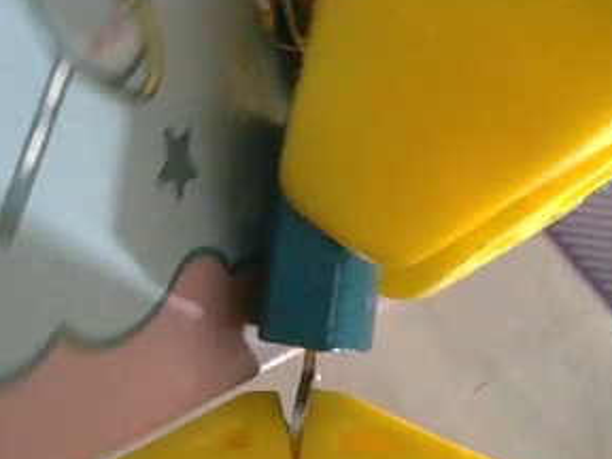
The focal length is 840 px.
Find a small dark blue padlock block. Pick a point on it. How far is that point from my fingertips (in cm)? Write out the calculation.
Where the fingertips would meet: at (298, 445), depth ~ 9.3 cm
Small dark blue padlock block: at (319, 307), depth ~ 8.0 cm
Ahead = object depth - fingertip depth = 8.0 - 9.3 = -1.3 cm
Right of the fingertips ~ 0.2 cm
Down from the fingertips ~ -1.8 cm
Straight-line distance = sqrt(ahead**2 + right**2 + down**2) = sqrt((-1.3)**2 + 0.2**2 + (-1.8)**2) = 2.2 cm
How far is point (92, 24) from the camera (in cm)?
6.8
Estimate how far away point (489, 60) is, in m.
0.069
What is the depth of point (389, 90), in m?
0.073
